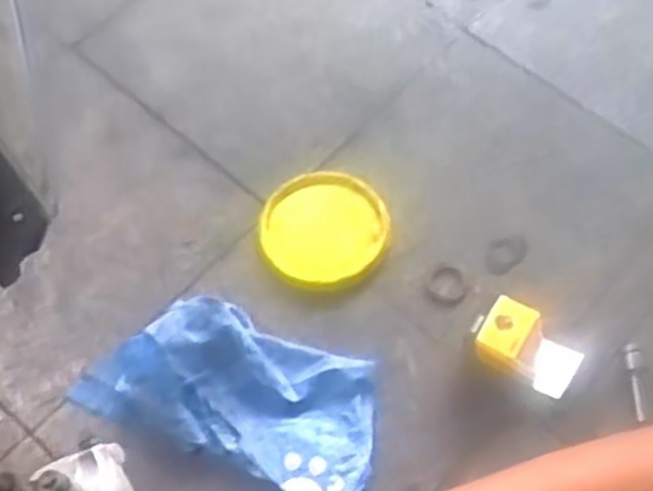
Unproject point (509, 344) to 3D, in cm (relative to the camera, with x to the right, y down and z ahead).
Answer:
(15.6, 8.4, 73.9)

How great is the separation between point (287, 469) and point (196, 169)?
323mm

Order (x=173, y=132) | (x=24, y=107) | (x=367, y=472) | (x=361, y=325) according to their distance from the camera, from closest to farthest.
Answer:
(x=24, y=107), (x=367, y=472), (x=361, y=325), (x=173, y=132)

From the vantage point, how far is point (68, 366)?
811 mm

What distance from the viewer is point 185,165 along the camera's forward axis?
0.899 meters

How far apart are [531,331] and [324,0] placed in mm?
445

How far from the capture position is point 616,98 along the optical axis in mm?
907

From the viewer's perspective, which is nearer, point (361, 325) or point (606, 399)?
point (606, 399)

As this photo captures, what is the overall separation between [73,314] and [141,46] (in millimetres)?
309

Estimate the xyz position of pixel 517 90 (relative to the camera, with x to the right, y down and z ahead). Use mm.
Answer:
(191, -155, 884)

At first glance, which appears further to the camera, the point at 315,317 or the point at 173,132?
the point at 173,132

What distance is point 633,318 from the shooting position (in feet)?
2.683

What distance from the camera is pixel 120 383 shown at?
77.4 cm

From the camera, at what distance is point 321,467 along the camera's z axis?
2.378 ft

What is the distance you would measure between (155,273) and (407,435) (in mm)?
285

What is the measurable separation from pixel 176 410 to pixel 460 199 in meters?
0.333

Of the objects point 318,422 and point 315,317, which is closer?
point 318,422

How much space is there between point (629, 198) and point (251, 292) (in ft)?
1.194

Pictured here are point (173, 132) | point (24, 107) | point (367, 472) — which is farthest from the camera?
point (173, 132)

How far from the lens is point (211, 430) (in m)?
0.741

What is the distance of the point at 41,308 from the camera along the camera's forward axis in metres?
0.835

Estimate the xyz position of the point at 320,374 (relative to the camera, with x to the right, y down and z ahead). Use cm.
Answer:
(-0.5, 11.2, 76.6)

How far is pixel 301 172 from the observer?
0.880 meters
